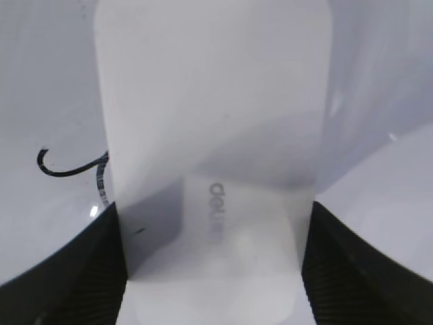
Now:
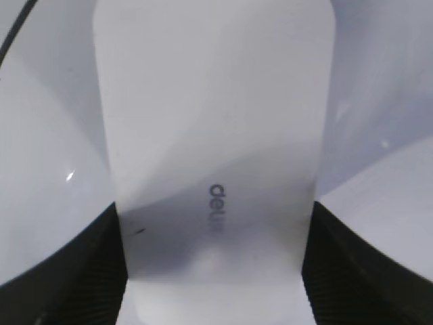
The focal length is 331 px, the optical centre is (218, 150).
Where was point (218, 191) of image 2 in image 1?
moved
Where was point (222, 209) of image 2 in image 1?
moved
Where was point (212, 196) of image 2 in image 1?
moved
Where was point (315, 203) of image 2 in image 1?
on the gripper
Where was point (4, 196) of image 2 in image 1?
out of view
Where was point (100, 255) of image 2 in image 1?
on the gripper
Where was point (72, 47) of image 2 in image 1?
out of view
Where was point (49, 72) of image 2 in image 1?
out of view
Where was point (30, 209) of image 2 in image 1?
out of view
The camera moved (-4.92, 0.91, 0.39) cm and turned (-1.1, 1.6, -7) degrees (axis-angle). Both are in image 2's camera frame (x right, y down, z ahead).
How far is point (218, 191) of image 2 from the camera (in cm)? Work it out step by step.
Same point in image 1: it moved, so can't triangulate
Estimated depth ≈ 9.7 cm
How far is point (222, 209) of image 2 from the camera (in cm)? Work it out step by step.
Same point in image 1: it moved, so can't triangulate
Estimated depth ≈ 10.0 cm
